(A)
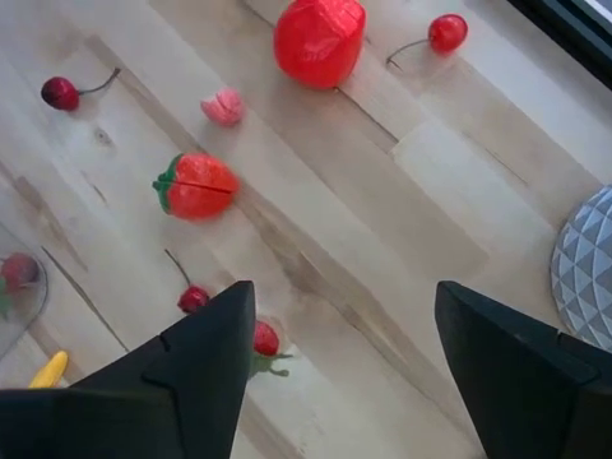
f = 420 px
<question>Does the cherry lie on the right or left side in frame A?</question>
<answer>left</answer>
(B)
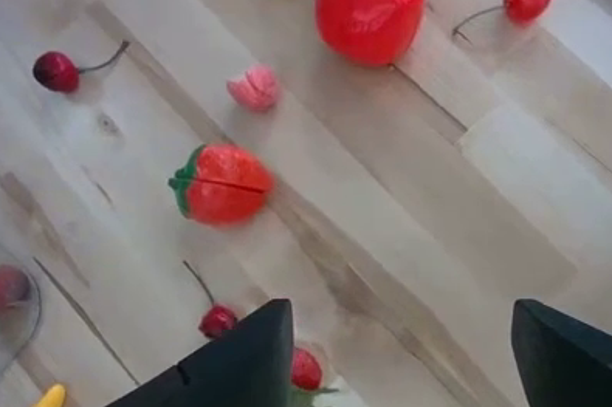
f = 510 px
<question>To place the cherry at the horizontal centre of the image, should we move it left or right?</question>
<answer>right</answer>
